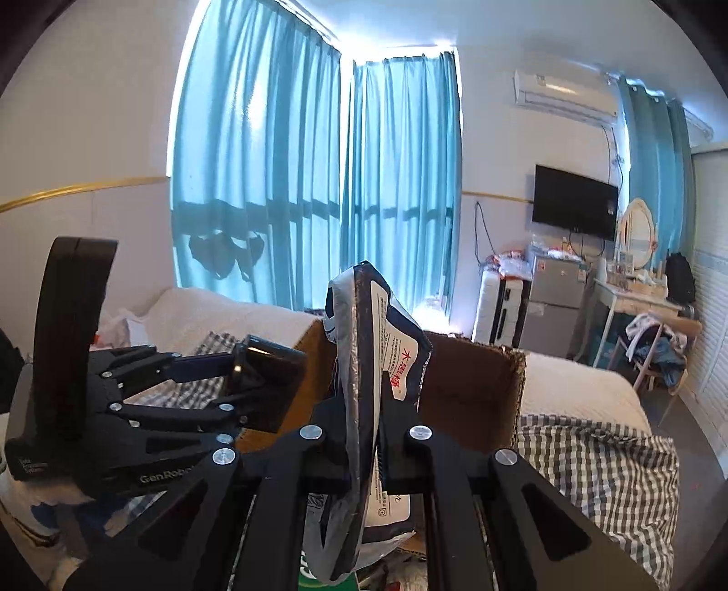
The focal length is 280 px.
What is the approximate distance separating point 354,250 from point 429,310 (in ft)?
2.729

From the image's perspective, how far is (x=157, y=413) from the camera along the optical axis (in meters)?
0.094

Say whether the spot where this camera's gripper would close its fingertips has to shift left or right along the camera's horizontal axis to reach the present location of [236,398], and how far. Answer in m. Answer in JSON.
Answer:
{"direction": "left", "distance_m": 0.069}

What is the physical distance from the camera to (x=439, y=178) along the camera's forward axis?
6.482 feet

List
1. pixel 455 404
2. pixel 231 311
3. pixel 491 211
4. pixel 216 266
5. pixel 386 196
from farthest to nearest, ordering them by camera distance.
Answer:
pixel 386 196 → pixel 491 211 → pixel 216 266 → pixel 231 311 → pixel 455 404

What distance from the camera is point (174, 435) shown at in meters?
0.087

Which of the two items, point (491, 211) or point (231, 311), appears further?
point (491, 211)

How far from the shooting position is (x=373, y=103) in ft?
6.349

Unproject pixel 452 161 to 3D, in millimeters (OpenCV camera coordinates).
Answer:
(671, -1091, 1863)

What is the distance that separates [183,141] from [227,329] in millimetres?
825

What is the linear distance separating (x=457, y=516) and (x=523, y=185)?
7.132 feet

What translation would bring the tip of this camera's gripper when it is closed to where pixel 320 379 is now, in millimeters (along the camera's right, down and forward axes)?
(-66, 76, 278)

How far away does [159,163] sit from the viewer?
2.286 ft

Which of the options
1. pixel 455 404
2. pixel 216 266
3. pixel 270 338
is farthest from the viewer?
pixel 216 266

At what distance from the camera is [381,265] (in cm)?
237.5

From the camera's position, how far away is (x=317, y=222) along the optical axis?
195.4cm

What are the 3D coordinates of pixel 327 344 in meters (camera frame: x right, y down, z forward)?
(-0.052, 0.057, 0.400)

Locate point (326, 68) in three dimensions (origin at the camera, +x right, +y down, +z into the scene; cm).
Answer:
(-28.4, -179.7, 156.4)

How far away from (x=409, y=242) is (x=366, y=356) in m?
2.228

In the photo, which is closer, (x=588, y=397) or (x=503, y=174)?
(x=588, y=397)

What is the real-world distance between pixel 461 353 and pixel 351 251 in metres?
2.157

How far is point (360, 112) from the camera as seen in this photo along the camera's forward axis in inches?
77.21

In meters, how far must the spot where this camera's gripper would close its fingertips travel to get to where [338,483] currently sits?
0.063

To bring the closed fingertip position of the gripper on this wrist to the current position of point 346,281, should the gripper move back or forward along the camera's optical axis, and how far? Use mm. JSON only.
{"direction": "back", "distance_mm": 23}

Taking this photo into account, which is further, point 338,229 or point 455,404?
point 338,229

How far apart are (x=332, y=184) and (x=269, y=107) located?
35.12 inches

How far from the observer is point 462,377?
33.9 cm
